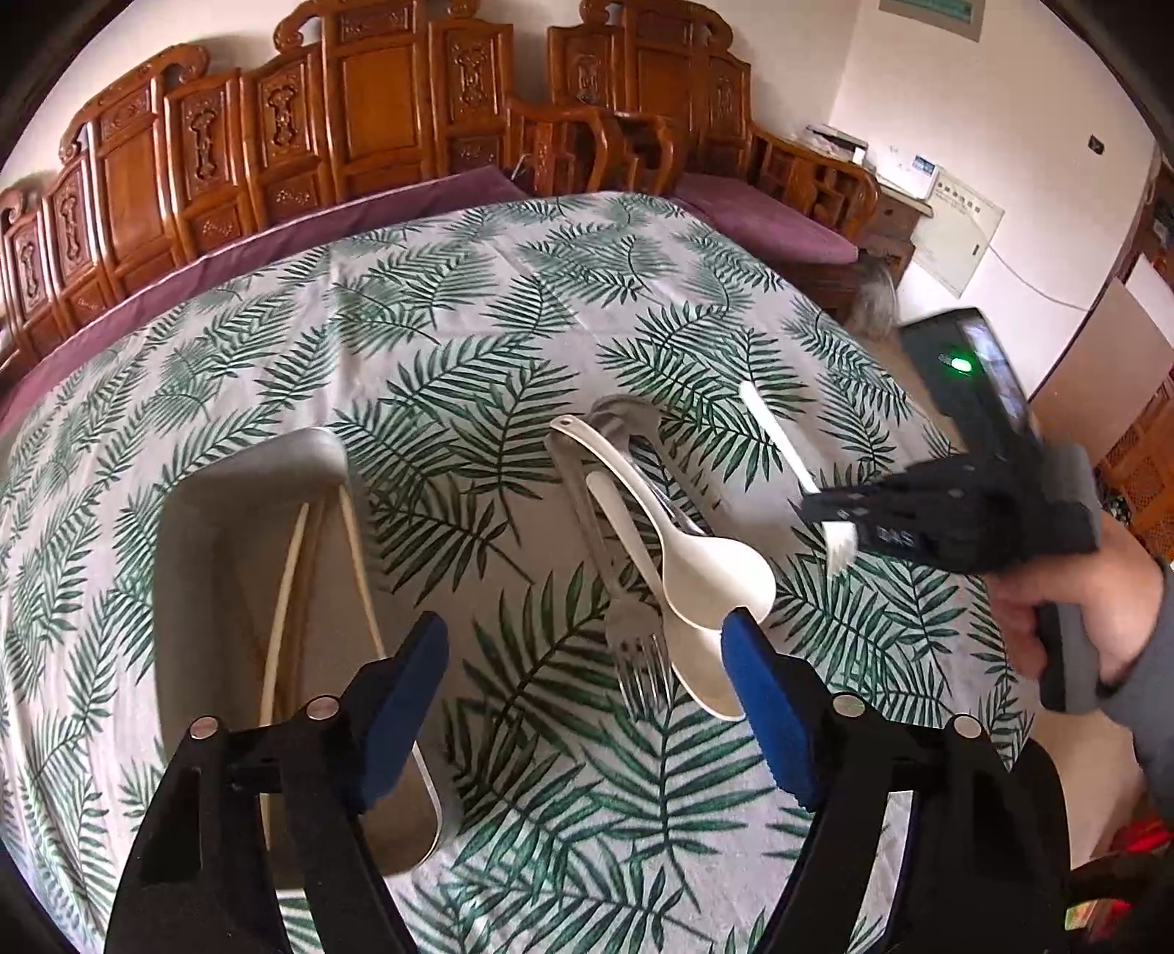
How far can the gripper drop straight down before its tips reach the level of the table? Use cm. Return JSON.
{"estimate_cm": 8.6}
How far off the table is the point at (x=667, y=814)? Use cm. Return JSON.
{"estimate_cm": 0.0}
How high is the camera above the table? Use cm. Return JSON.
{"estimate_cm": 21.3}
